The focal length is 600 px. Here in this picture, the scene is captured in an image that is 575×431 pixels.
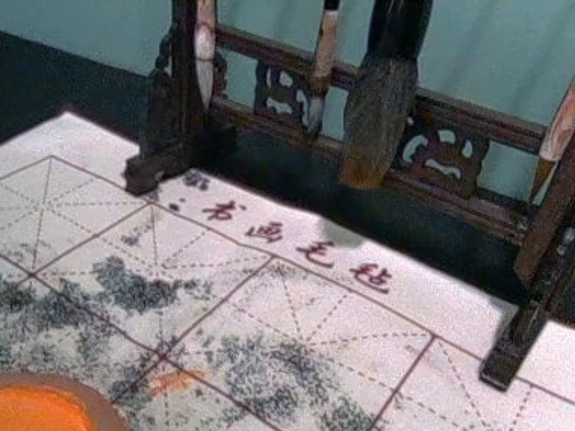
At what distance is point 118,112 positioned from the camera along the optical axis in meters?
0.499

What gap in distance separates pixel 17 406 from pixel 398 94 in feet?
0.713

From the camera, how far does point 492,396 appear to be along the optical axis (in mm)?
282

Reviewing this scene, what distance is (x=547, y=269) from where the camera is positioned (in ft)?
0.888

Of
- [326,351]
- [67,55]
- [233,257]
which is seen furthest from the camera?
[67,55]

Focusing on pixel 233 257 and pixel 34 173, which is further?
pixel 34 173

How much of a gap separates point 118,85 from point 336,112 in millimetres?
207

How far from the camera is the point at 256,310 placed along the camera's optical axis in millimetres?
314

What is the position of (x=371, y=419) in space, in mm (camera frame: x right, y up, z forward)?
(37, -91, 263)

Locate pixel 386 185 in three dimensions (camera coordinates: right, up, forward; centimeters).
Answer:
(5.3, 1.6, 33.6)

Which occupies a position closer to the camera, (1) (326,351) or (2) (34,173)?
(1) (326,351)

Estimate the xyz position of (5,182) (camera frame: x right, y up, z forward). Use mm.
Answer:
(-196, 24, 400)

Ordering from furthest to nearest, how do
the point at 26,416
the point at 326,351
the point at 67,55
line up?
1. the point at 67,55
2. the point at 326,351
3. the point at 26,416

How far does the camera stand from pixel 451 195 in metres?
0.318

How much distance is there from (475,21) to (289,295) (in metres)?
0.219

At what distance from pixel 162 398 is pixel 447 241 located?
0.676 feet

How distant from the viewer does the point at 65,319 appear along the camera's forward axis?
29.8 cm

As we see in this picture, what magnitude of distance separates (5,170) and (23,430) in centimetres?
24.2

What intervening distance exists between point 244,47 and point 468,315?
0.197m

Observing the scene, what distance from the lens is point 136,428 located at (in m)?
0.249

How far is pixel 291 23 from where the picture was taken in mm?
473

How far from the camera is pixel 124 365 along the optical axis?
27.7 centimetres

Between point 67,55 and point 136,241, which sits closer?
point 136,241
